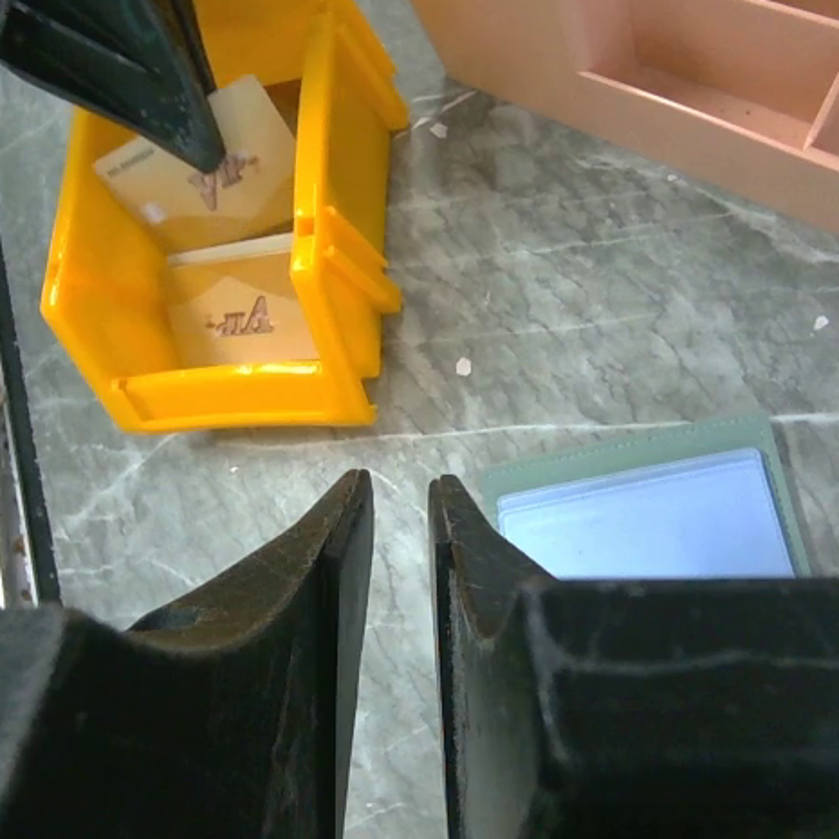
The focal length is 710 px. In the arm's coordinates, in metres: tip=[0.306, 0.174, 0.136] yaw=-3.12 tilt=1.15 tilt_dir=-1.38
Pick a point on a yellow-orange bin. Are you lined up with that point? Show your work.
Yellow-orange bin: pixel (278, 27)
Going straight down, the gripper lands at: (534, 521)
Offset right in the picture ≈ -0.094 m
Offset up in the picture ≈ 0.205 m
Picture right, in the arm's axes = (cos(yaw), sin(yaw)) = (cos(-3.12), sin(-3.12)) = (-1.000, -0.022)
Picture up, in the arm's axes = (-sin(yaw), cos(yaw)) = (0.022, -1.000)
Move = offset right · picture right + offset up · picture up = -0.094 · (-1.000, -0.022) + 0.205 · (0.022, -1.000) = (0.099, -0.203) m
New position = tip + move = (0.306, 0.174) + (0.099, -0.203) = (0.405, -0.029) m
Length of the move = √(0.099² + (-0.203)²) = 0.226 m
Lined up (within 0.02 m)? 0.226 ≥ 0.02, so no
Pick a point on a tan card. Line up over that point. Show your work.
Tan card: pixel (193, 212)
Going straight down, the gripper lands at: (534, 521)
Offset right in the picture ≈ -0.133 m
Offset up in the picture ≈ 0.128 m
Picture right, in the arm's axes = (cos(yaw), sin(yaw)) = (cos(-3.12), sin(-3.12)) = (-1.000, -0.022)
Picture up, in the arm's axes = (-sin(yaw), cos(yaw)) = (0.022, -1.000)
Move = offset right · picture right + offset up · picture up = -0.133 · (-1.000, -0.022) + 0.128 · (0.022, -1.000) = (0.136, -0.125) m
New position = tip + move = (0.306, 0.174) + (0.136, -0.125) = (0.442, 0.049) m
Length of the move = √(0.136² + (-0.125)²) = 0.185 m
Lined up already (within 0.02 m)? 0.185 ≥ 0.02, so no
